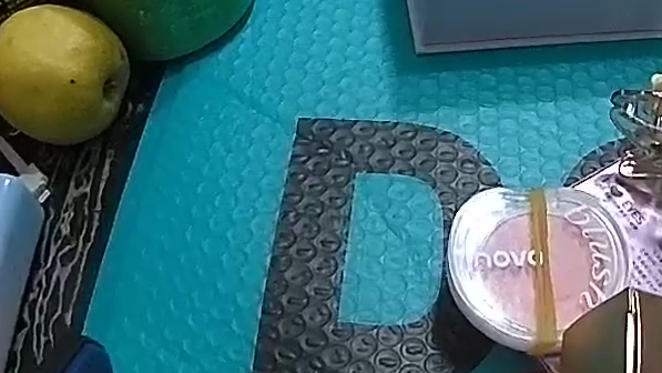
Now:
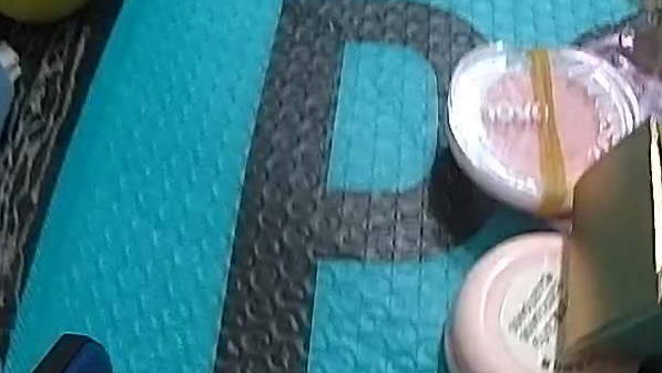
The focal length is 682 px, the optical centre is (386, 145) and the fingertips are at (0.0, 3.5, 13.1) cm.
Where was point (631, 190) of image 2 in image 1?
[607, 356]
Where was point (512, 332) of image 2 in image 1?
out of view
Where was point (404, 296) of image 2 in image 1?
out of view
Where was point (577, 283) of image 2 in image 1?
out of view
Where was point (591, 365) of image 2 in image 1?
out of view
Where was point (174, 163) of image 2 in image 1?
[196, 299]
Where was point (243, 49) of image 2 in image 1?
[258, 181]
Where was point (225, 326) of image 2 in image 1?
out of view
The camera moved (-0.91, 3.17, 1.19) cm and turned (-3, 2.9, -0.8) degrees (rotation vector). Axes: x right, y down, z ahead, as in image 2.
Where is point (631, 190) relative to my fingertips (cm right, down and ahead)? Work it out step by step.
Match in image 1: (607, 356)
Lens distortion: too large to triangulate
Depth by eye ≈ 13.7 cm
Right of the camera ≈ 5.2 cm
Down from the camera ≈ 0.9 cm
From the fingertips = (right, down, depth) - fingertips = (5.2, 0.9, 13.7) - (0.0, 3.5, 13.1) = (5.2, -2.6, 0.6) cm
Between the fingers? no
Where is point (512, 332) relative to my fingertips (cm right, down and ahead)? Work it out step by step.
Match in image 1: out of view, so can't triangulate
Depth by eye ≈ 15.3 cm
Right of the camera ≈ 2.9 cm
Down from the camera ≈ 4.4 cm
From the fingertips = (right, down, depth) - fingertips = (2.9, 4.4, 15.3) - (0.0, 3.5, 13.1) = (2.9, 0.9, 2.2) cm
Between the fingers? no
